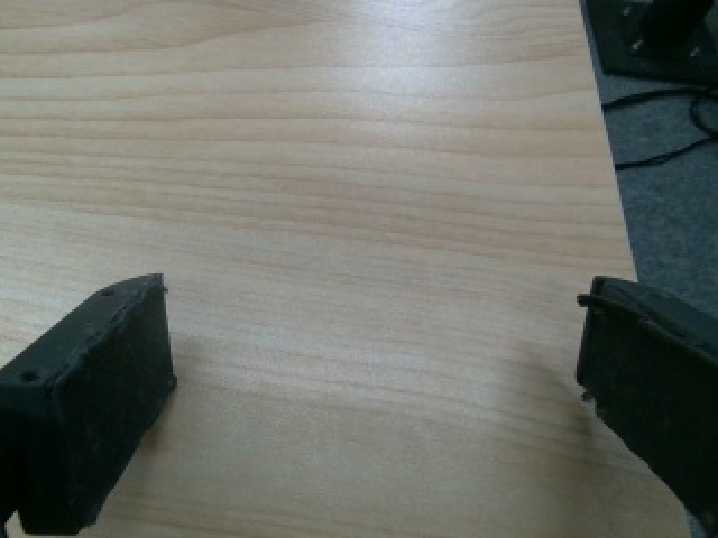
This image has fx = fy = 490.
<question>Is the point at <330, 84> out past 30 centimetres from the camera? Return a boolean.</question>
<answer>false</answer>
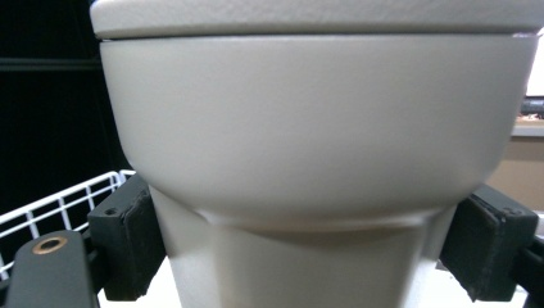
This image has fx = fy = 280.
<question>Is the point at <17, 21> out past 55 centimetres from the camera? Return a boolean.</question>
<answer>true</answer>
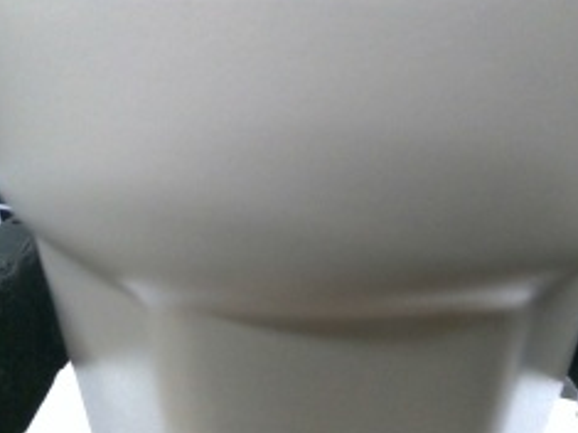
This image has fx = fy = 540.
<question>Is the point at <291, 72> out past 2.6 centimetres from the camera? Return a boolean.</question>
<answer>true</answer>
